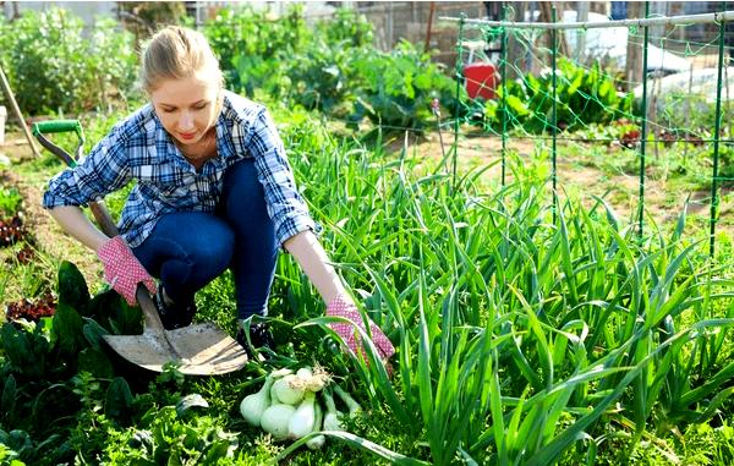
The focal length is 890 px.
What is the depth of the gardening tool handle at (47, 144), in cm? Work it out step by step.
Endpoints: (32, 134), (84, 134)
Physical size: about 15.6 cm
Size in pixels = 84 - 32 = 52 px
Distance from the camera = focal length * physical size / size in pixels = 890 * 15.6 / 52 = 267.0 cm
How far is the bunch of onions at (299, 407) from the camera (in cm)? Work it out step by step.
Endpoints: (239, 406), (360, 406)
Physical size: about 27.7 cm
Size in pixels = 360 - 239 = 121 px
Distance from the camera = focal length * physical size / size in pixels = 890 * 27.7 / 121 = 203.7 cm
